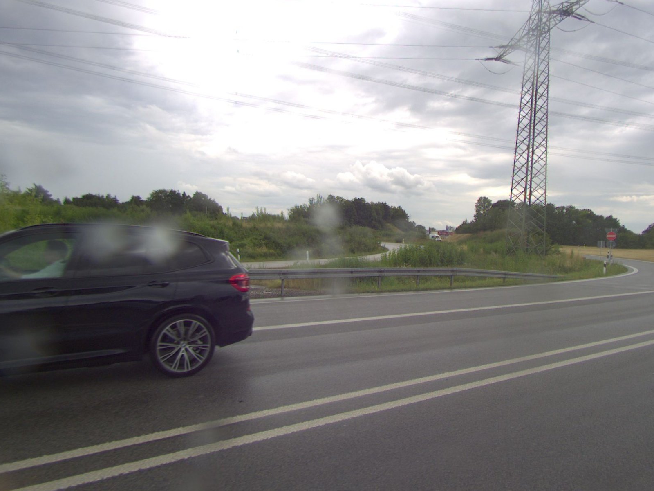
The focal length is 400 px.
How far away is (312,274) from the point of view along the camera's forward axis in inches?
228

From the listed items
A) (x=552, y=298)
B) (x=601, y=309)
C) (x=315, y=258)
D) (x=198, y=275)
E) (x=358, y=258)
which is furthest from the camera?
(x=358, y=258)

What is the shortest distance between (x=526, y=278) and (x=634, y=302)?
8605 millimetres

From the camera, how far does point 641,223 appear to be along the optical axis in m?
34.5

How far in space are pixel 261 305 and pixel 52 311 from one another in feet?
7.20

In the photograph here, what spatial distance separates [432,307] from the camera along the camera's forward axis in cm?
1012

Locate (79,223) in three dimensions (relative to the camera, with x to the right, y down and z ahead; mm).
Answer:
(-20186, -1754, 33984)

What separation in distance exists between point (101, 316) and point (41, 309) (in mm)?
506

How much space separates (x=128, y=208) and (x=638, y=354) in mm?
39438

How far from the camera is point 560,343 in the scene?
253 inches

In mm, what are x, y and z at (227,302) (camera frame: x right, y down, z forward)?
(-1160, 645, 4782)

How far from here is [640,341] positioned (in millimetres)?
6600

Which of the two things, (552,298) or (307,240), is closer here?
(552,298)

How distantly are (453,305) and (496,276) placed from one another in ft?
37.7

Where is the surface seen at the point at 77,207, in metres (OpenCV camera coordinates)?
(-21.81, -3.17, 36.39)

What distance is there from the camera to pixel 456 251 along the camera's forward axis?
96.1ft

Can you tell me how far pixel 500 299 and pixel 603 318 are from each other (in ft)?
11.2

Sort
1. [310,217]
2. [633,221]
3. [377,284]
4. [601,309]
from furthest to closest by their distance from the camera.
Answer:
[310,217] > [633,221] > [377,284] > [601,309]

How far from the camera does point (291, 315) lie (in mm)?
5566

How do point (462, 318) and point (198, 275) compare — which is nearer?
point (198, 275)

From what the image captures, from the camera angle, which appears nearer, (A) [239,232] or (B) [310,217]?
(A) [239,232]

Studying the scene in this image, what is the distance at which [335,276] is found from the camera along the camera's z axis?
5764 millimetres

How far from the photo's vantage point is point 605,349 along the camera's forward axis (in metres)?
5.99
